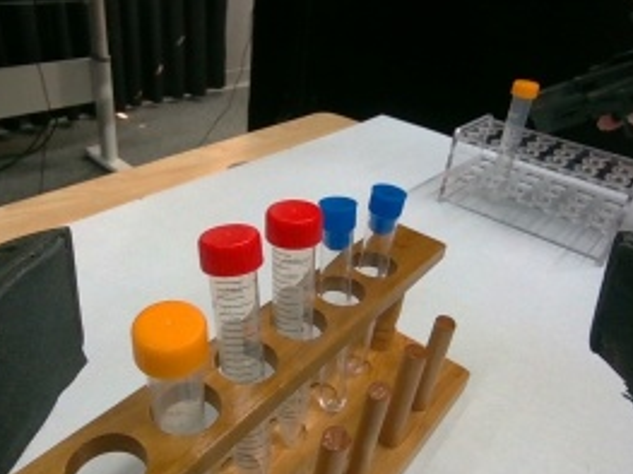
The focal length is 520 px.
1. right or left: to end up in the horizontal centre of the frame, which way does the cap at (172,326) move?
right
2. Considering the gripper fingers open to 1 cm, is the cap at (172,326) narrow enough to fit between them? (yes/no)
no
